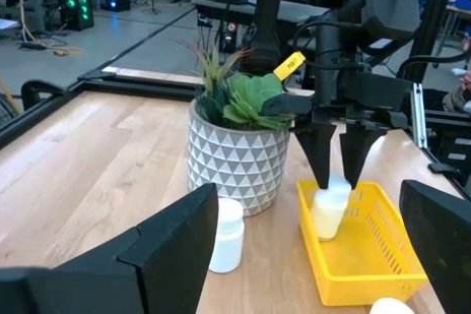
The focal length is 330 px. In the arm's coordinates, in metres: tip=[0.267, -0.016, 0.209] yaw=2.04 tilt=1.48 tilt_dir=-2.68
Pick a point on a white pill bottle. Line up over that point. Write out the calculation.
White pill bottle: at (330, 208)
Going straight down, the gripper lands: below the picture
Gap right in the picture: about 0.076 m
Gap up in the picture: about 0.221 m
Picture right, in the arm's axes = (cos(yaw), sin(yaw)) = (cos(2.04), sin(2.04)) = (-0.452, 0.892)
Picture up, in the arm's axes = (-sin(yaw), cos(yaw)) = (-0.892, -0.452)
Move = gap right * picture right + gap up * picture up = 0.076 * (-0.452, 0.892) + 0.221 * (-0.892, -0.452) = (-0.231, -0.032) m
Goal = tip + move = (0.267, -0.016) + (-0.231, -0.032) = (0.036, -0.048) m
Distance to move = sqrt((-0.231)^2 + (-0.032)^2) = 0.233 m
Lined up to begin with (within 0.02 m)? 0.233 >= 0.02, so no
